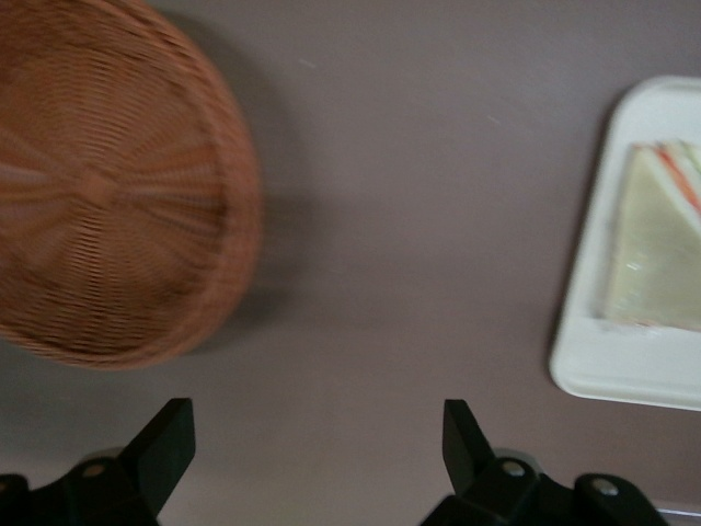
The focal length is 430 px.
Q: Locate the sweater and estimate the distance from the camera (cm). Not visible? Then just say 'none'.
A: none
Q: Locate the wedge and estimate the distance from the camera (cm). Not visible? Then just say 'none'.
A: (x=657, y=258), 34.4 cm
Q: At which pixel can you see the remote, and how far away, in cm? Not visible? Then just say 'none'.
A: none
